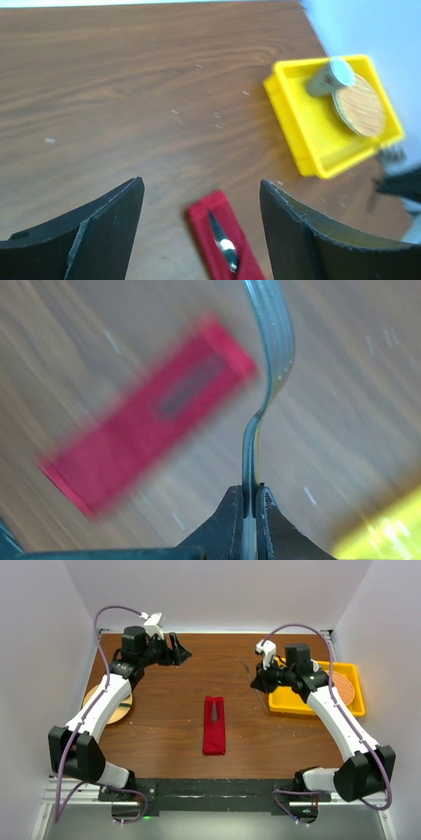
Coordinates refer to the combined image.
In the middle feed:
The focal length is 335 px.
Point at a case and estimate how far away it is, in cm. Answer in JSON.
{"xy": [145, 431], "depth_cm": 34.4}
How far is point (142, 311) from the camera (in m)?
0.370
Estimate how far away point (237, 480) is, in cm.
34.9
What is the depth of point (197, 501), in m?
0.352
